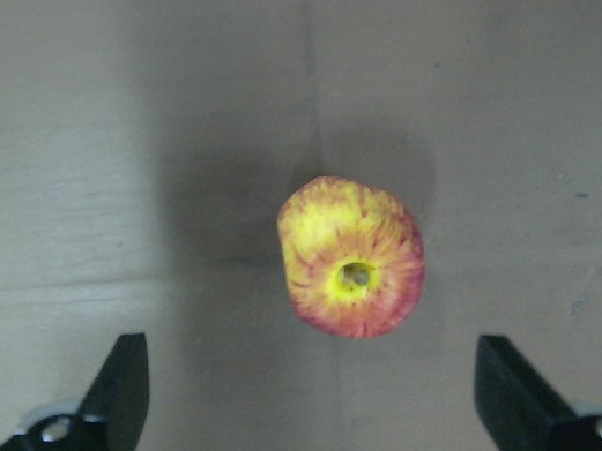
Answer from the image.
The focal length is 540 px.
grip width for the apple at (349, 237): 2.4 inches
